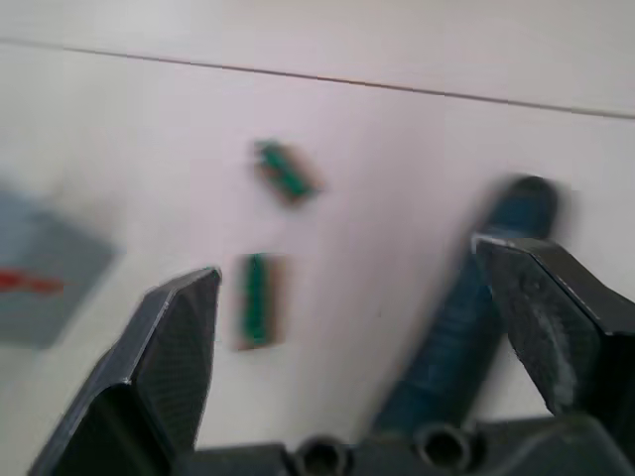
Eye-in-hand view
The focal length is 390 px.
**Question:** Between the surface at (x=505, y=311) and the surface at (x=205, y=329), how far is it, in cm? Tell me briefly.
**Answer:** Measured in 3D, the distance from the surface at (x=205, y=329) to the surface at (x=505, y=311) is 7.0 cm.

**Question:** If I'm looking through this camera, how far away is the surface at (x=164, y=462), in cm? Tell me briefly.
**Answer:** The surface at (x=164, y=462) appears at a camera distance of 6.5 cm.

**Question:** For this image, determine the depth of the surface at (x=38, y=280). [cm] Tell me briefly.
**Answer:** The distance between the lens and the surface at (x=38, y=280) is 22.1 cm.

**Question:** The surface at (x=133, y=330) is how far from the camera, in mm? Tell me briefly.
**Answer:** The depth of the surface at (x=133, y=330) is 68 mm.

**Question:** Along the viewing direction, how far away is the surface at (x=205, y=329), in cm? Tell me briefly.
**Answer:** Seen from the camera, the surface at (x=205, y=329) lies at a depth of 9.1 cm.

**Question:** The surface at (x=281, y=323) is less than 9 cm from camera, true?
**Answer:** no

